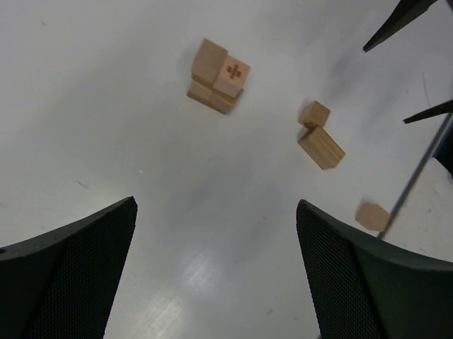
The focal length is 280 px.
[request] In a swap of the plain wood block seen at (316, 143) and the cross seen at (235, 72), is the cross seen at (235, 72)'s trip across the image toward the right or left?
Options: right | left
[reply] right
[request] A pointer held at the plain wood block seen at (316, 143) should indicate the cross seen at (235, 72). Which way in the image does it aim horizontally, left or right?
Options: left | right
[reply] left
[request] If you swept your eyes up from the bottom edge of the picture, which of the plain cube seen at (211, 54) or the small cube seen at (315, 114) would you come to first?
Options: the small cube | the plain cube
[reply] the small cube
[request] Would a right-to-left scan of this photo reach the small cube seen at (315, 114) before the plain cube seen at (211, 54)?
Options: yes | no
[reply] yes
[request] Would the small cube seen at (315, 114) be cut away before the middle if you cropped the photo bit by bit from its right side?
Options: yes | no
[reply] yes
